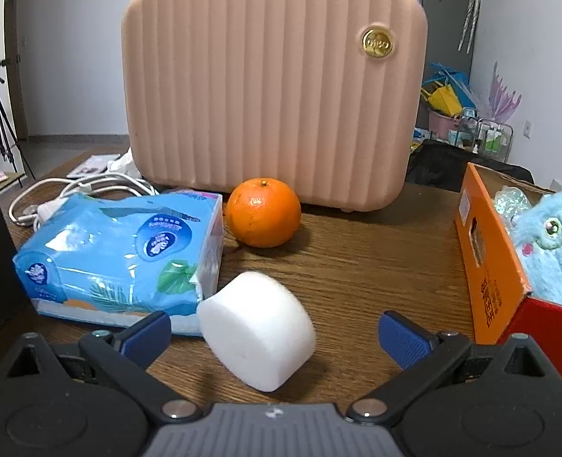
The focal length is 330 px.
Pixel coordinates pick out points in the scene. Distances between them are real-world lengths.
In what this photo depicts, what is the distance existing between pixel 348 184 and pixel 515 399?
268mm

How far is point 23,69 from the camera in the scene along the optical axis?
2.585 meters

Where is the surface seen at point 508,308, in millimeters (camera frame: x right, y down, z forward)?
(134, 46, 154)

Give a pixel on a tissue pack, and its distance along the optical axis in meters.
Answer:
(121,260), 0.178 meters

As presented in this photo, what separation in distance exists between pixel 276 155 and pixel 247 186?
5.5 cm

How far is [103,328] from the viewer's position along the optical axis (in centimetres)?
19.5

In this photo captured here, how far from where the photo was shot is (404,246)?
296 millimetres

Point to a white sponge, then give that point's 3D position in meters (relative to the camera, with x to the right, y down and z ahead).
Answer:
(258, 341), at (-0.010, 0.051, 0.142)

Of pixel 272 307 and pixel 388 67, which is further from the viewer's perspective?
pixel 388 67

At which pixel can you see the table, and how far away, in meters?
(365, 256), 0.280 meters

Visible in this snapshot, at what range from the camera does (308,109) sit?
278 mm

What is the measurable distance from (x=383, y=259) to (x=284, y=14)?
230mm

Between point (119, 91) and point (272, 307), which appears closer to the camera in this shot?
point (272, 307)

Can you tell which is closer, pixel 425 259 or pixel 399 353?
pixel 399 353

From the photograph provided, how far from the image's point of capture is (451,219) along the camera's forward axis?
13.64 inches

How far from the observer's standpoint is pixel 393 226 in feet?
1.067

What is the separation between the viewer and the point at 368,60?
24.3cm

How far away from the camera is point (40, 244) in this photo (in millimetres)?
172

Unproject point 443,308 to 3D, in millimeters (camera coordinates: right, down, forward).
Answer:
(126, 62, 226)

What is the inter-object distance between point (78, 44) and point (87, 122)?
0.840m
